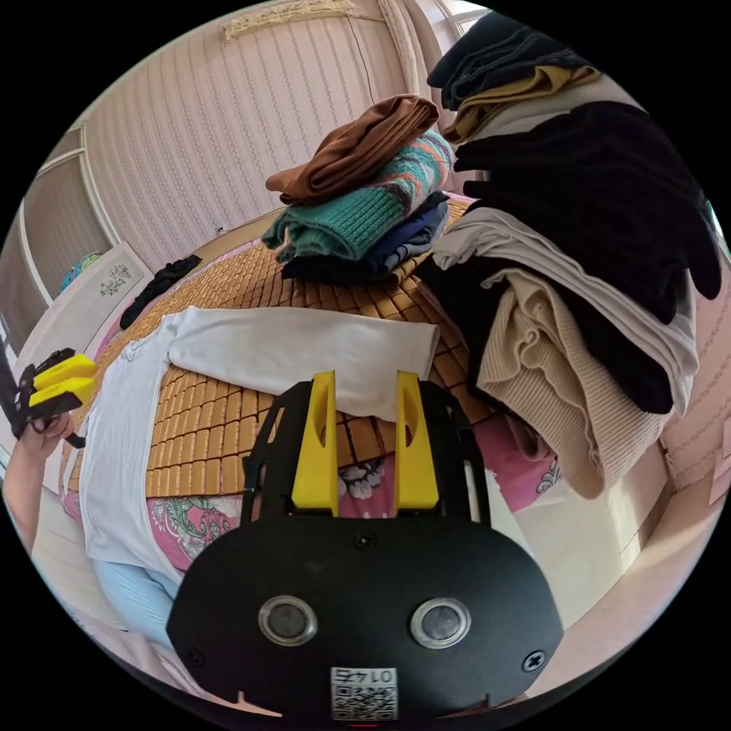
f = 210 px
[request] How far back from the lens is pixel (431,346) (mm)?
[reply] roughly 241 millimeters
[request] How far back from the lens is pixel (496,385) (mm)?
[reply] roughly 140 millimeters
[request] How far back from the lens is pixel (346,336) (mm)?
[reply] roughly 279 millimeters
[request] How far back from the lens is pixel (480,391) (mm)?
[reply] roughly 159 millimeters
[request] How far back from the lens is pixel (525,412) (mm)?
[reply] roughly 129 millimeters
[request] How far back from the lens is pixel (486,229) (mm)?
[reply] roughly 140 millimeters
